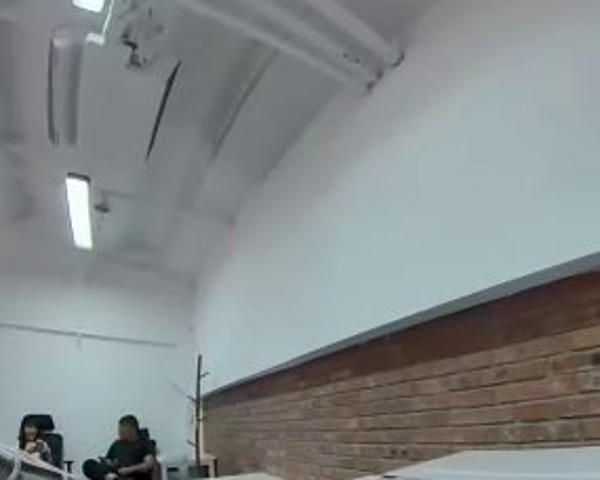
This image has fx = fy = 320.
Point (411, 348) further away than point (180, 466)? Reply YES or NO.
NO.
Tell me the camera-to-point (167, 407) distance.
About 3.87 m from the camera.
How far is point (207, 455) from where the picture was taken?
3.31 m or so.
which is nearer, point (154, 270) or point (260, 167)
Point (260, 167) is nearer.
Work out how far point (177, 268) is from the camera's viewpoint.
That's 4.70 m.
